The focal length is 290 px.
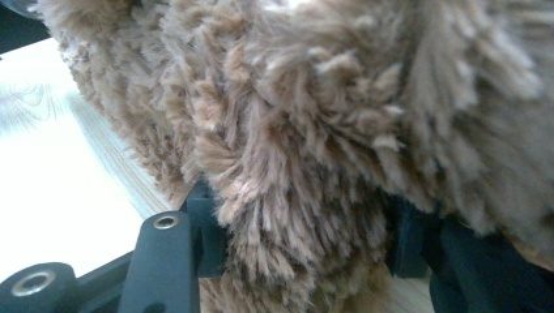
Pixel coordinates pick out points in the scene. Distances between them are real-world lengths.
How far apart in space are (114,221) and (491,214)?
0.17 meters

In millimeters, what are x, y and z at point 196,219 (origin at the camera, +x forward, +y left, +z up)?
(75, 21, -17)

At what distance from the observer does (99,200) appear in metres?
0.17

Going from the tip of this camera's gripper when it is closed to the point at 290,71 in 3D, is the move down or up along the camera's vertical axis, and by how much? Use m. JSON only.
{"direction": "up", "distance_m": 0.026}

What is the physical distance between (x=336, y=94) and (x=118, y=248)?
0.14m

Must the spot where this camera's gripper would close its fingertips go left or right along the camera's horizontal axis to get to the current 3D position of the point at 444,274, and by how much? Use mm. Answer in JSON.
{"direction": "right", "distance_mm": 29}

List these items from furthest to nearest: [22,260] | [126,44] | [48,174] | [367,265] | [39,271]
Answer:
[48,174]
[22,260]
[126,44]
[367,265]
[39,271]

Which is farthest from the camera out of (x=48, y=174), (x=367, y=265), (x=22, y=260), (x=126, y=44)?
(x=48, y=174)

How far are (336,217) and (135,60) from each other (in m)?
0.09

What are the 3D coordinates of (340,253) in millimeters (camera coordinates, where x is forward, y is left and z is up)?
(73, -16, -25)

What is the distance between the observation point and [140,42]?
0.325ft

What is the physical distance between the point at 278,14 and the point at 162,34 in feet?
0.15

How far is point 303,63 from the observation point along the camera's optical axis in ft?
0.21

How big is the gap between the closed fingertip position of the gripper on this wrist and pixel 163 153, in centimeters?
5.4

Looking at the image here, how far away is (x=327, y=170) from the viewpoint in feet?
0.23

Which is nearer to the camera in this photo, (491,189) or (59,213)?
(491,189)

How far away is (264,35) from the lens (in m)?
0.07

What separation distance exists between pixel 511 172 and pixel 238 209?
0.195 feet

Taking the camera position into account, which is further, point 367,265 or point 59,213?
point 59,213

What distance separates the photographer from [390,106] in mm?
60

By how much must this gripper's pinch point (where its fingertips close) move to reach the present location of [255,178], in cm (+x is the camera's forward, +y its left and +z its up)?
(-3.9, 1.4, 0.1)

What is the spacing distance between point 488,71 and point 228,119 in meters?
0.06

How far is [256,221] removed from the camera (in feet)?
0.24

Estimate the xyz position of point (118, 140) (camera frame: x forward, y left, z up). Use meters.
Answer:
(0.216, 0.121, 0.012)

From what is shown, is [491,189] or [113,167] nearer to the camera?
[491,189]

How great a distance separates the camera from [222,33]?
77mm

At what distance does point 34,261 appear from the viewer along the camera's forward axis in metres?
0.15
